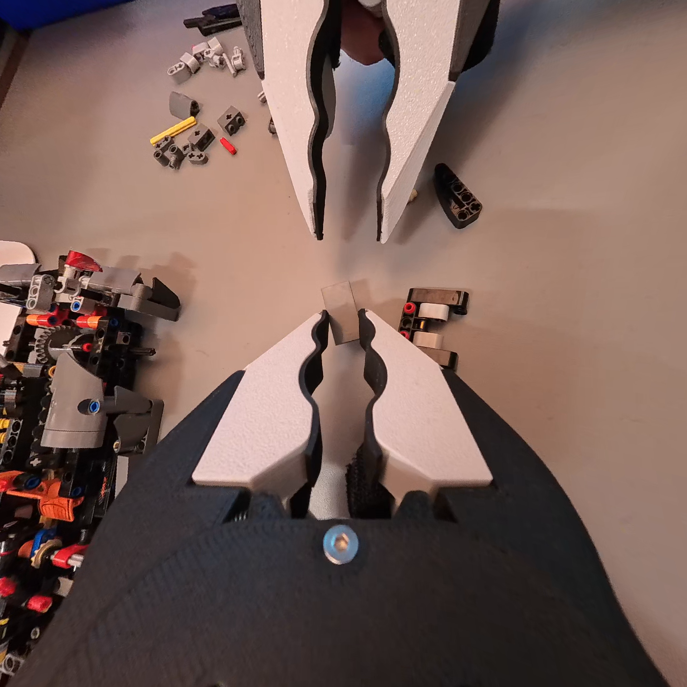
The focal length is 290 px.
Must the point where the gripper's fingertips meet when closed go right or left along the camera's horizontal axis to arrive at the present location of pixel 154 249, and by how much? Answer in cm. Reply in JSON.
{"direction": "left", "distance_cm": 13.7}

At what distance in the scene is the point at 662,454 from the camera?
13.0 centimetres

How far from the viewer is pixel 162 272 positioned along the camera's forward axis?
8.02 inches

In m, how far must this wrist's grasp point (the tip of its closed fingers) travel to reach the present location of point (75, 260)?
0.14

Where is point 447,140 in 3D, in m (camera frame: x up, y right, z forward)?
(0.126, 0.065, 0.179)

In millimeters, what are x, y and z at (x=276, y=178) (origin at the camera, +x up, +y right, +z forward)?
(114, -47, 200)

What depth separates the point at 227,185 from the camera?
0.21 m

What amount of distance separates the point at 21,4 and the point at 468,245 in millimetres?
469

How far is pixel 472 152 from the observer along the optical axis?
17.5cm

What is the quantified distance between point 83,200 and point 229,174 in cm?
12.9

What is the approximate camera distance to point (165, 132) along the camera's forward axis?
222mm

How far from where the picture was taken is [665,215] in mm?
147

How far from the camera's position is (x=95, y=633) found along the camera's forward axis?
4.0cm

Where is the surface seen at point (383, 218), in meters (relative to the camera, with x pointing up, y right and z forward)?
(0.059, 0.019, 0.135)

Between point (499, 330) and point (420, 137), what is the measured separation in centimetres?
9.9

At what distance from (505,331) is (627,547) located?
4.19 inches

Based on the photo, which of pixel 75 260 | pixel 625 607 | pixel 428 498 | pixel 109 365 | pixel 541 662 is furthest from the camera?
pixel 109 365

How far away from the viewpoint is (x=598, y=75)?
0.17 metres

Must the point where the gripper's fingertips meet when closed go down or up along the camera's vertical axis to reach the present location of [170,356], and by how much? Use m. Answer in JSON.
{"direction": "down", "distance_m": 0.024}

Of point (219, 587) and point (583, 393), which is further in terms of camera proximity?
point (583, 393)

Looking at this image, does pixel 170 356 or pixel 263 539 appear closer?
pixel 263 539

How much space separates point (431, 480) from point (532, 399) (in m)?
0.11

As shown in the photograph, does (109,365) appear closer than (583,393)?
No

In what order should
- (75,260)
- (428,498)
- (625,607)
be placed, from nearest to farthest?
(428,498) → (625,607) → (75,260)

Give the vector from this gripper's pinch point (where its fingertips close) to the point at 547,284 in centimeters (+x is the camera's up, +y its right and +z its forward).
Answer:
(1.6, 10.8, 0.1)

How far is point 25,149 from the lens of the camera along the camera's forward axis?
25.9cm

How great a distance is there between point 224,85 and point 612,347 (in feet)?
1.03
